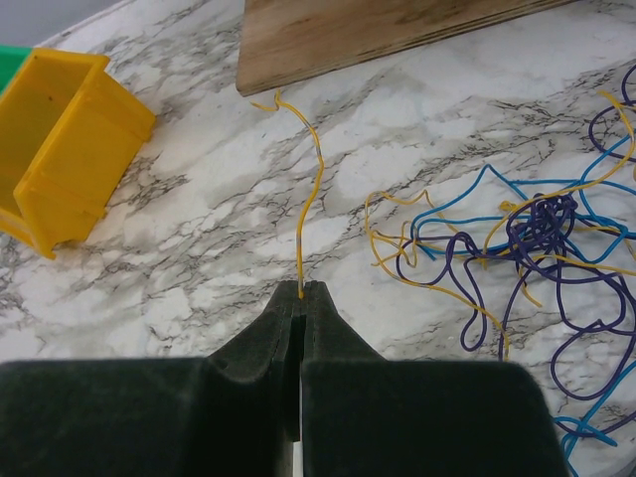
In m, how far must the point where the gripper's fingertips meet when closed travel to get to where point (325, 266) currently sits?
0.124

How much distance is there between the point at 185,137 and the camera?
0.379 m

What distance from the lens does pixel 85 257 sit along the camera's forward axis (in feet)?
1.200

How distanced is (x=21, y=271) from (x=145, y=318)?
0.185m

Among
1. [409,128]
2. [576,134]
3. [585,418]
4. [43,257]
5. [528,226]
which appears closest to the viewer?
[585,418]

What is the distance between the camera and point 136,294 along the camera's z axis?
326mm

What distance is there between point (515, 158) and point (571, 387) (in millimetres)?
140

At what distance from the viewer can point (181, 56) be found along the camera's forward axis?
0.434 m

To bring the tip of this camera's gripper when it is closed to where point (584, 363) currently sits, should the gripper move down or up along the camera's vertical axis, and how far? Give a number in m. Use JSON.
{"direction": "down", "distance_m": 0.044}

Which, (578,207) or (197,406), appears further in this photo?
(578,207)

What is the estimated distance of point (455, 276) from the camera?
239mm

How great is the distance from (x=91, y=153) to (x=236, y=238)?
16.5cm

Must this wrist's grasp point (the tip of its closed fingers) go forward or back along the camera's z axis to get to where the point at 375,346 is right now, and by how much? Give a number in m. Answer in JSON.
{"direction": "forward", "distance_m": 0.092}

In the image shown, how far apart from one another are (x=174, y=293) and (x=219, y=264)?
0.147 feet

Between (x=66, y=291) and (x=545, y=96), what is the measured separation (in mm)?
426

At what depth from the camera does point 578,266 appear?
8.47 inches

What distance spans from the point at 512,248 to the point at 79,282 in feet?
1.184

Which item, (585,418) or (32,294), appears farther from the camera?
(32,294)

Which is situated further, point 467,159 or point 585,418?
point 467,159

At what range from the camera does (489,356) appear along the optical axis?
216mm

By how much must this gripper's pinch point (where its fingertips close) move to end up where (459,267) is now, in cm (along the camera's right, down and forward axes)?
(9.2, -0.3, 9.1)

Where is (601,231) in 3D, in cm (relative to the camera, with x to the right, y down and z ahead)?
(15.9, -0.5, 21.8)

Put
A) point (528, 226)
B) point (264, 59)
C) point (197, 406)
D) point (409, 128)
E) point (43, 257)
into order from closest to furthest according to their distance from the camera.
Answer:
point (197, 406) → point (528, 226) → point (409, 128) → point (264, 59) → point (43, 257)

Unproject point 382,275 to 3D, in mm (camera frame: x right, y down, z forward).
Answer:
(40, 23, 256)

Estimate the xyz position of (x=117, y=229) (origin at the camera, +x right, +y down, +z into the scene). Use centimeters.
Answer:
(-19.1, -1.1, 36.5)

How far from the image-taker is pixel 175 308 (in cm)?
30.6

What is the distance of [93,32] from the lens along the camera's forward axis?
533 mm
